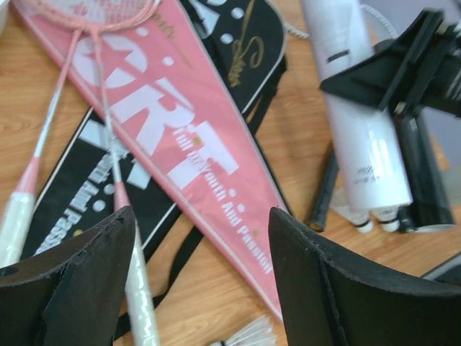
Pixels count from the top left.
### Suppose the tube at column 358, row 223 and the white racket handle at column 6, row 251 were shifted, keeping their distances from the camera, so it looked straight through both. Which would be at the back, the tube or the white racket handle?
The tube

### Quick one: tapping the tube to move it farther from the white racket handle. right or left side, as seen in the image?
Left

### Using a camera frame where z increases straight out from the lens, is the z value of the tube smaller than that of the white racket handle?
No

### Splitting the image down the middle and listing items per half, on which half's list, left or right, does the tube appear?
Right

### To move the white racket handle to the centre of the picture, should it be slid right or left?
Right

